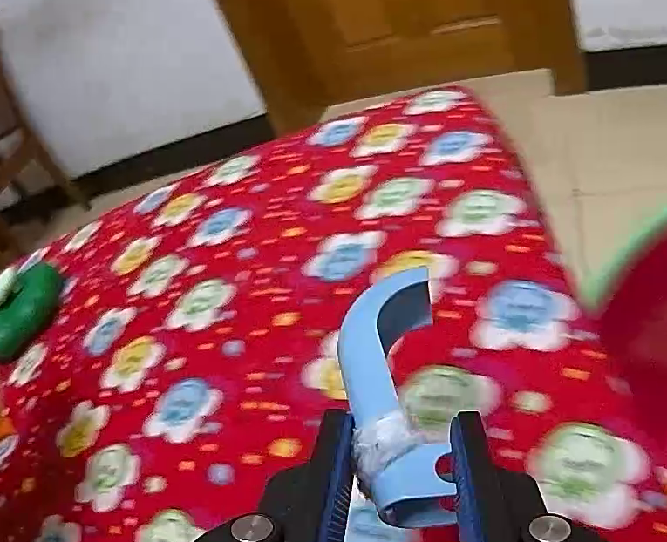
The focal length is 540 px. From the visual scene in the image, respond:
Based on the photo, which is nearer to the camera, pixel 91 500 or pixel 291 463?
pixel 291 463

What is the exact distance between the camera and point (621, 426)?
0.156m

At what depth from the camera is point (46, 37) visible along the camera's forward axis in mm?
1640

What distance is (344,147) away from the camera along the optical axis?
0.372 meters

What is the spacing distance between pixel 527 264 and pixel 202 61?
5.367 feet

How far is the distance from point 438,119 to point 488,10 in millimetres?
1358

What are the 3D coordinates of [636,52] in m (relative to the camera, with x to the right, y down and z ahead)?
(0.808, -0.614, 1.224)

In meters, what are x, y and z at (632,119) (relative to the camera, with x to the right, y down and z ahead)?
(0.757, -0.400, 1.197)

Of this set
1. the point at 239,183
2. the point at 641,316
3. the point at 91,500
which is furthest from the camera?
the point at 239,183

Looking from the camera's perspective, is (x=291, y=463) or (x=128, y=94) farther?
(x=128, y=94)

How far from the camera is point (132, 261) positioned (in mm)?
371

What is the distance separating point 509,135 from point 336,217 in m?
1.169

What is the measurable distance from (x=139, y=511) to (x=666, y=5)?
5.051ft

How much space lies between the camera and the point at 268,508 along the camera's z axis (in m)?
0.085

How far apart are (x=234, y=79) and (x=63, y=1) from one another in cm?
71.3

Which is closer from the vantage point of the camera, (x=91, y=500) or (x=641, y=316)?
(x=91, y=500)

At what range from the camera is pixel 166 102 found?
176.6cm

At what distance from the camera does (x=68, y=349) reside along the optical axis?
0.325 metres

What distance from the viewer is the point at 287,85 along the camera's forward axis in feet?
5.485

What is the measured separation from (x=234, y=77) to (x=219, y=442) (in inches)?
63.33

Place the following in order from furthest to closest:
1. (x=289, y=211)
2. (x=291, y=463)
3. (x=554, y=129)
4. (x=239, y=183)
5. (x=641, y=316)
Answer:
1. (x=554, y=129)
2. (x=239, y=183)
3. (x=289, y=211)
4. (x=641, y=316)
5. (x=291, y=463)

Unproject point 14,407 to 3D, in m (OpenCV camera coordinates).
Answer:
(-0.219, 0.088, 0.311)

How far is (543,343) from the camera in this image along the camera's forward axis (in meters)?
0.190
